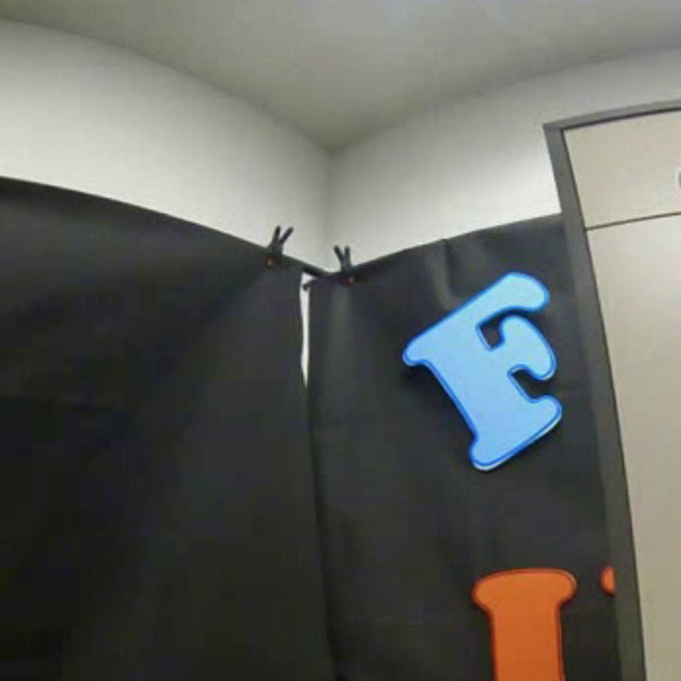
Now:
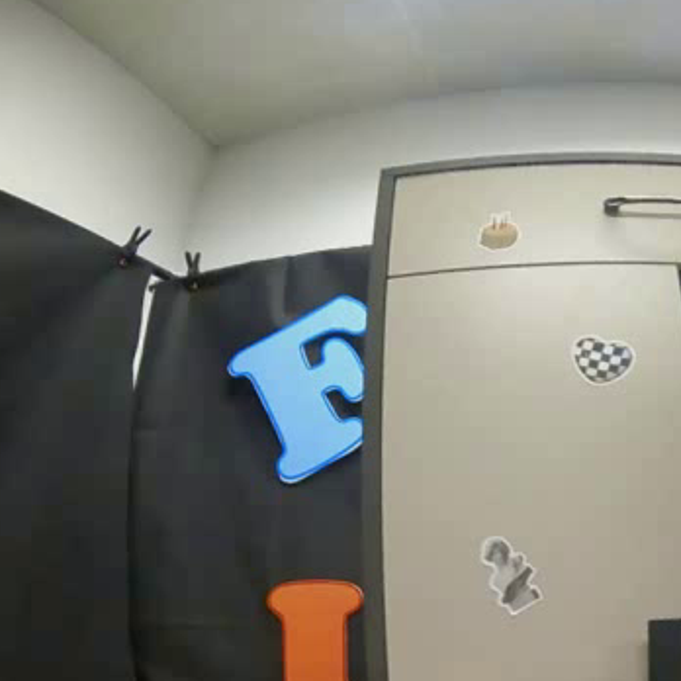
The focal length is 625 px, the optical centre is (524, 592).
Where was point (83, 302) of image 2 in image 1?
[236, 305]
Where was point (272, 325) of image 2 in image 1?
[442, 310]
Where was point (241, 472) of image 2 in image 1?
[431, 463]
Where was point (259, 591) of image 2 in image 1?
[463, 586]
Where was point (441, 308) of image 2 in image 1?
[653, 257]
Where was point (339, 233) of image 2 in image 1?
[495, 210]
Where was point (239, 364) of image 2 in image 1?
[414, 353]
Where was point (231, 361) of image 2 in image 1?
[405, 349]
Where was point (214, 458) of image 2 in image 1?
[399, 451]
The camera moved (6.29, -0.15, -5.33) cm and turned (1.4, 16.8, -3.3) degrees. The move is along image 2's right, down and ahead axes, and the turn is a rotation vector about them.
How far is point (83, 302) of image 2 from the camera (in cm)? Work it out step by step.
Match in image 1: (236, 305)
Lens distortion: too large to triangulate
Depth by eye ~ 72.8 cm
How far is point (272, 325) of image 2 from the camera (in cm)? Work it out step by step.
Match in image 1: (442, 310)
Lens distortion: too large to triangulate
Depth by eye ~ 96.0 cm
